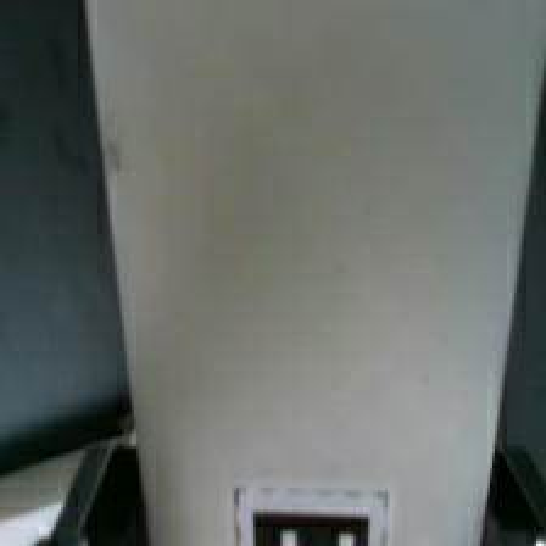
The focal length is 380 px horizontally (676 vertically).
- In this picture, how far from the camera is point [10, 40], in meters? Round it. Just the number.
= 0.21
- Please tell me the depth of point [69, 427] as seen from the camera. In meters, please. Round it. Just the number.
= 0.26
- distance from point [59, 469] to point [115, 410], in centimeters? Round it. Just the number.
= 5
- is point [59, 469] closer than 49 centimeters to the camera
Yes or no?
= Yes
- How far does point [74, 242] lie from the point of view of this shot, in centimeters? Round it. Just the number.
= 23
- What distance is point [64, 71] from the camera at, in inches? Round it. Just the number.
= 8
